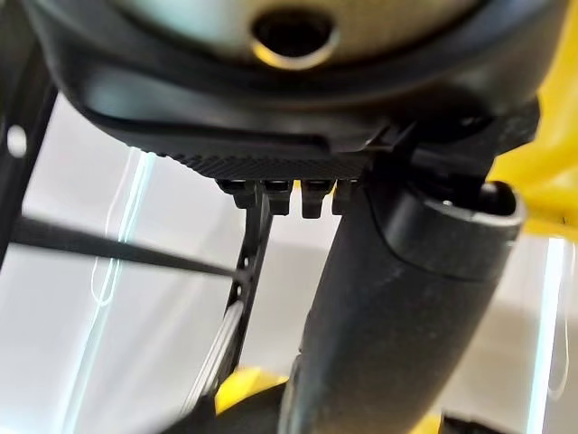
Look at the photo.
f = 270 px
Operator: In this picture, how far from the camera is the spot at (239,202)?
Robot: roughly 13.6 centimetres
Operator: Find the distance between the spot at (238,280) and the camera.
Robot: roughly 65.1 centimetres
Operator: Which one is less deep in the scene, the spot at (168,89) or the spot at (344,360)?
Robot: the spot at (168,89)
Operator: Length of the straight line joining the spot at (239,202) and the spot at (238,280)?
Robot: roughly 54.6 centimetres
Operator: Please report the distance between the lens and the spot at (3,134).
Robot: roughly 11.0 centimetres
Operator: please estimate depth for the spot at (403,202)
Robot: roughly 6.6 centimetres
